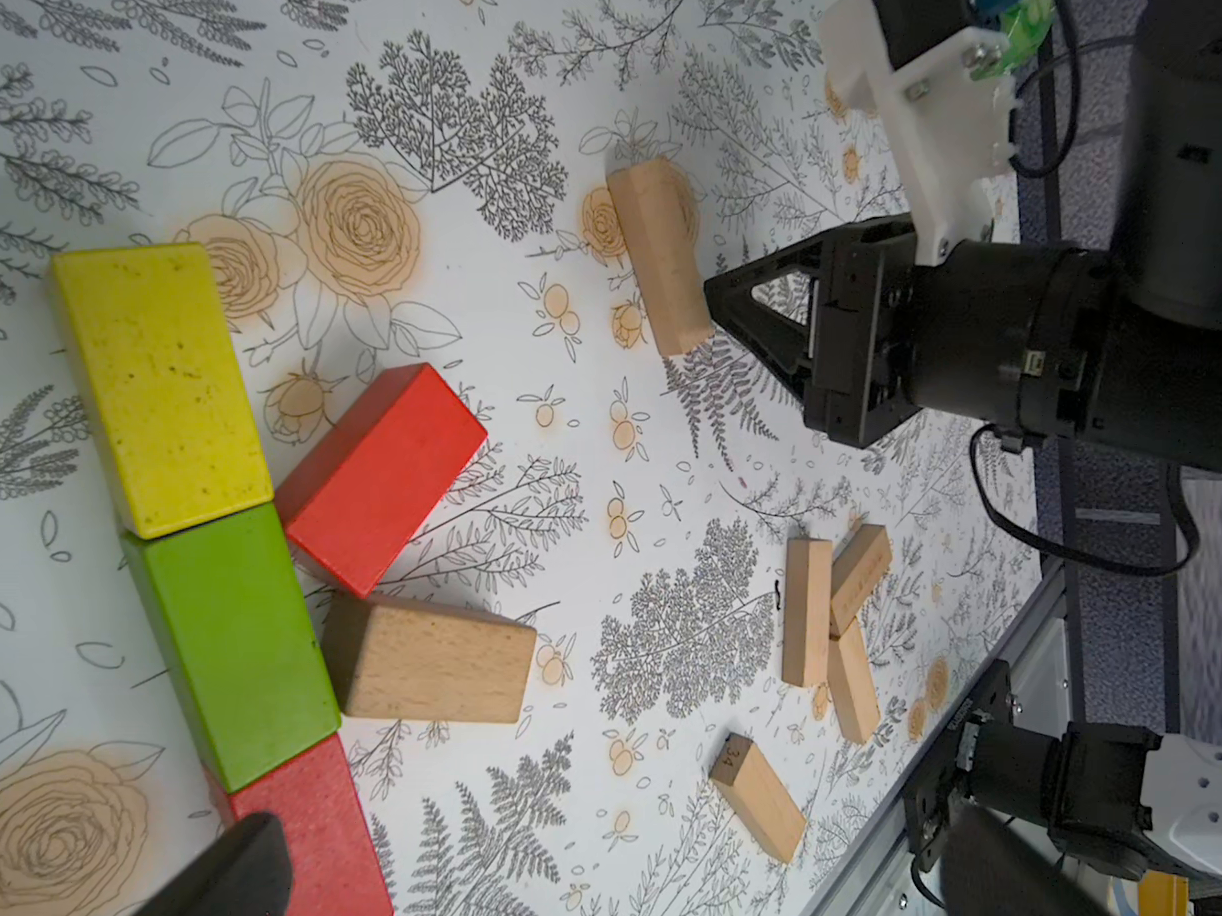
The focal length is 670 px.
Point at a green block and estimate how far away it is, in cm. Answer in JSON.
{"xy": [218, 585], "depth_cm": 15.9}
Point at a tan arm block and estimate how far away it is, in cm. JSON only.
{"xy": [851, 681], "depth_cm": 40.0}
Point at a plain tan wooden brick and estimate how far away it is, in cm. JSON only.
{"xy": [418, 660], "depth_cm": 19.5}
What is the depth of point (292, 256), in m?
0.196
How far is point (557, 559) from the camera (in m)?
0.265
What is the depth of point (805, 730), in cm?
39.3
